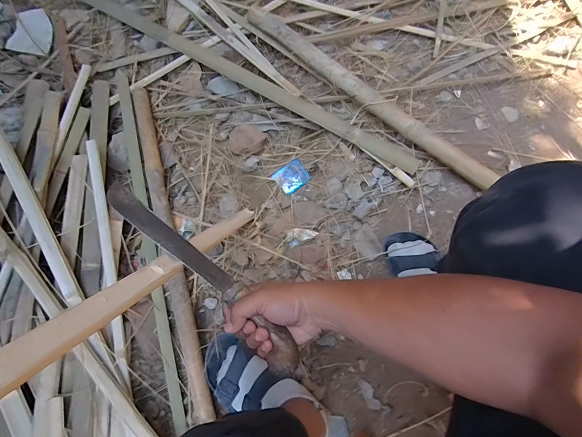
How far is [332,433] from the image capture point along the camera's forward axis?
2.110 feet

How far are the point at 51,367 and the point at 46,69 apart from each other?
2.104 ft

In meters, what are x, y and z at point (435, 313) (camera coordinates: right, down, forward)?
(0.123, 0.081, 0.279)

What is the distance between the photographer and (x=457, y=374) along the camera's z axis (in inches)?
10.70

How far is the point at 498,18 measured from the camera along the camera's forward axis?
2.546 feet

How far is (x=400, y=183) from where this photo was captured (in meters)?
0.727

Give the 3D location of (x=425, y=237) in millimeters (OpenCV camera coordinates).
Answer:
(287, 40, 695)

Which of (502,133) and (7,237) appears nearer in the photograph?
(7,237)

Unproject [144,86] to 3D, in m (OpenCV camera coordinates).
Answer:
(-0.335, -0.302, 0.749)

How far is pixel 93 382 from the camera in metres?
0.602

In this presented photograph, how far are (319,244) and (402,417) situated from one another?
1.225 ft

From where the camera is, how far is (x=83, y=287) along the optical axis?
0.629m

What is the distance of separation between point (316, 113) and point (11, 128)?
664 mm

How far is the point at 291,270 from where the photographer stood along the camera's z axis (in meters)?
0.698

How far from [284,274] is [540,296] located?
50.2 cm

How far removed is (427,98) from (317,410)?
70.0cm

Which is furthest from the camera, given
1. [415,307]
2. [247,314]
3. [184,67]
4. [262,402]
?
[184,67]

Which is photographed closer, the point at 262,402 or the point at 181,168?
the point at 262,402

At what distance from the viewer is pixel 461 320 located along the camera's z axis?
0.872ft

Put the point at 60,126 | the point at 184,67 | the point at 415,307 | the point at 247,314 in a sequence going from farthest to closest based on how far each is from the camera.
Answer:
the point at 184,67 > the point at 60,126 > the point at 247,314 > the point at 415,307

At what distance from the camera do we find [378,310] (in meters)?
0.319

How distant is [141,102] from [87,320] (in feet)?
1.889

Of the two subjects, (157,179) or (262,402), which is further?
(157,179)
